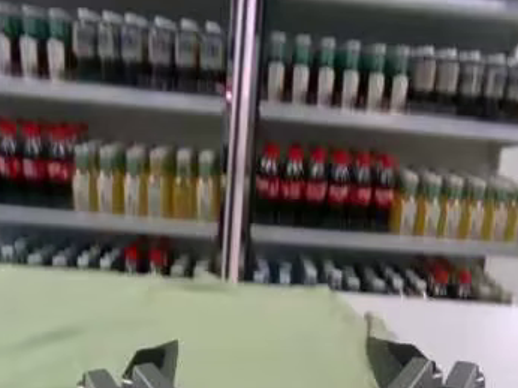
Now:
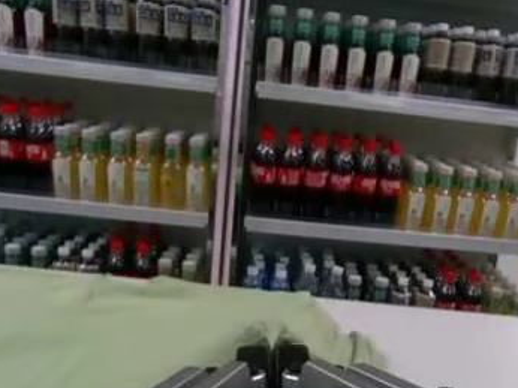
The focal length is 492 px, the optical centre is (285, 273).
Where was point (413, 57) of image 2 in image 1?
[403, 78]
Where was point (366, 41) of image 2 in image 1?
[359, 63]
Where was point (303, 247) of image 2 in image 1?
[304, 255]
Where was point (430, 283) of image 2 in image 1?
[423, 285]
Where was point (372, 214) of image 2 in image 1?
[368, 222]
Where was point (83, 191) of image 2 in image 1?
[101, 205]
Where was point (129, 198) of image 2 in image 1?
[143, 211]
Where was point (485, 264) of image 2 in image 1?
[474, 267]
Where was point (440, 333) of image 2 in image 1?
[432, 317]
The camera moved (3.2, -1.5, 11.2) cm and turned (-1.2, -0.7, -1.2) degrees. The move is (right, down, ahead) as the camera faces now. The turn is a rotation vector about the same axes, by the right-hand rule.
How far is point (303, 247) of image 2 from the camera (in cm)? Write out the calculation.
Same point in image 1: (304, 255)
Lens distortion: small
Corrected for the turn = (304, 255) rotated by (1.2, 0.7, 1.2) degrees = (311, 245)
Parallax in x = 311 - 303 = 8 px, too small to triangulate
Depth by eye ≈ 159.7 cm
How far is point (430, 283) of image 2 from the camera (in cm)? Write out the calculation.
Same point in image 1: (423, 285)
Lens distortion: small
Corrected for the turn = (423, 285) rotated by (1.2, 0.7, 1.2) degrees = (429, 278)
Parallax in y = 278 - 283 = -5 px, too small to triangulate
Depth by eye ≈ 142.8 cm
